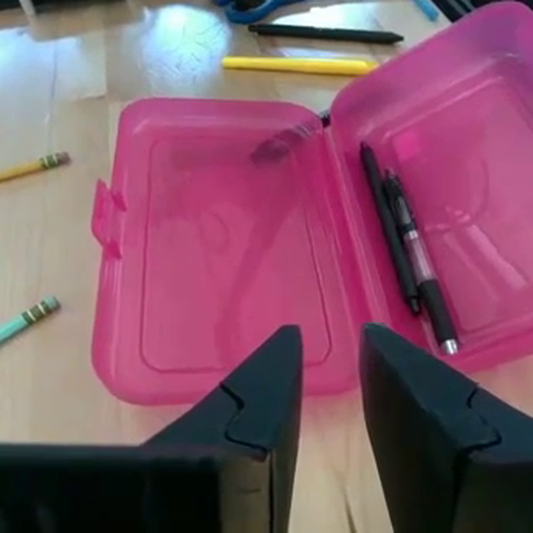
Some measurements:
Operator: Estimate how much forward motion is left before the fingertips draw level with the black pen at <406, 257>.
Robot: 18.4 cm
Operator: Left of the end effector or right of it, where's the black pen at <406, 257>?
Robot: Right
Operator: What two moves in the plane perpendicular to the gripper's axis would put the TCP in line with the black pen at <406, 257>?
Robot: Right: 6.9 cm; down: 4.5 cm
